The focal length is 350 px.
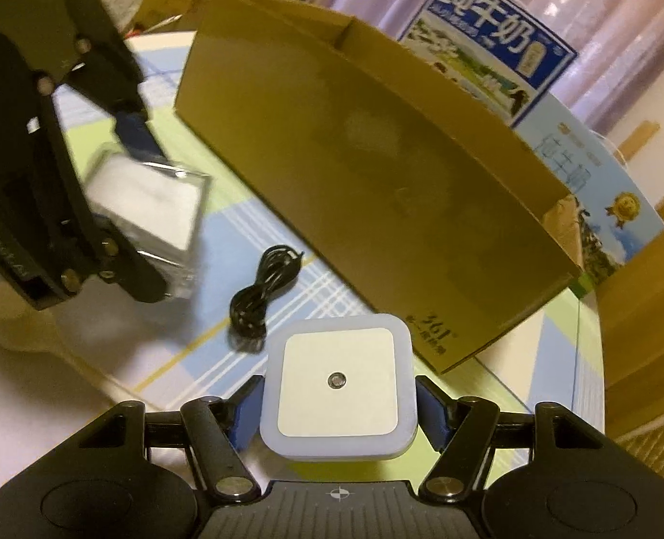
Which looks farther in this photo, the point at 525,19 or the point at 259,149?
the point at 525,19

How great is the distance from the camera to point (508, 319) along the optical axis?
0.196 meters

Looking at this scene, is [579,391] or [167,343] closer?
[167,343]

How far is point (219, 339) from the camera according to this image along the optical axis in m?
0.185

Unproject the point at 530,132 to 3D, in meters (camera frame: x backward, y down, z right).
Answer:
(-0.437, -0.203, 0.283)

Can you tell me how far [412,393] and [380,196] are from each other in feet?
0.416

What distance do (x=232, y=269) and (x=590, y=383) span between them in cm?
43.5

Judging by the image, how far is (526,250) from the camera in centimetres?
17.4

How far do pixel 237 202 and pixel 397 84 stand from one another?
0.245m

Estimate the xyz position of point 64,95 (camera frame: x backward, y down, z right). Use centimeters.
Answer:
(-24.0, -17.1, -25.2)

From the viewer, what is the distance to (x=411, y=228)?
0.690ft

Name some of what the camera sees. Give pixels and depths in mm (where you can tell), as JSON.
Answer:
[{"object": "coiled black cable", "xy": [263, 286]}, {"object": "case", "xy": [148, 205], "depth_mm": 147}, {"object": "white square night light", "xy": [337, 386], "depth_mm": 132}, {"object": "long open brown cardboard box", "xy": [388, 171], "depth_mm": 203}]

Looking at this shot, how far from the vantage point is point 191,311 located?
0.611ft

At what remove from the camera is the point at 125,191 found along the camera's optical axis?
0.143 meters

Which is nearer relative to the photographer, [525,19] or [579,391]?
[579,391]

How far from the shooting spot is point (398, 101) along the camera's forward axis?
182mm

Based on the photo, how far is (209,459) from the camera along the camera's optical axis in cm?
6.2

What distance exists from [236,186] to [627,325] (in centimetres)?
77.8
